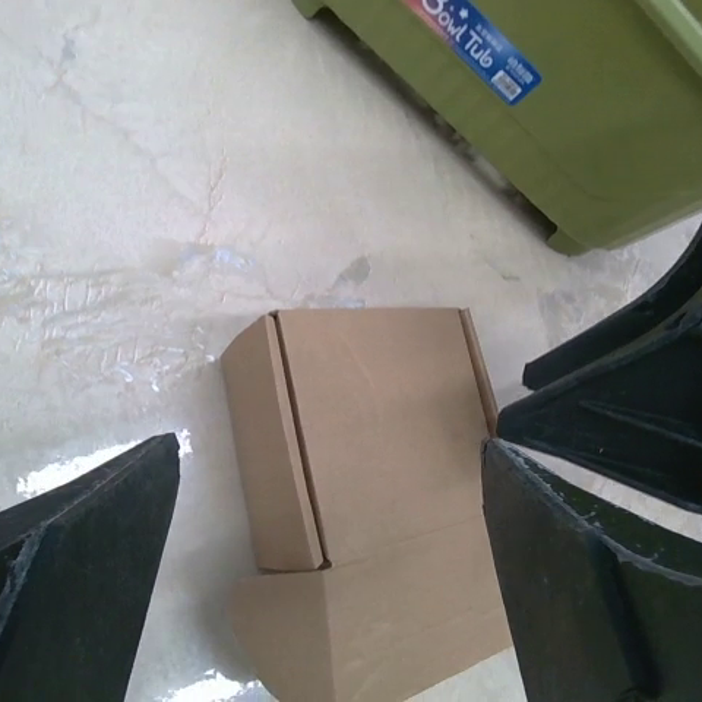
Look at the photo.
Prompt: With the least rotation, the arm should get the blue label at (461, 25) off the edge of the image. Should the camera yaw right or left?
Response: Left.

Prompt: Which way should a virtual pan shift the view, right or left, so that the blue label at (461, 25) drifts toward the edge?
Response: Left.

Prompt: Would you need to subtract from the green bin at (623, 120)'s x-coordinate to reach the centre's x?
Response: Yes.

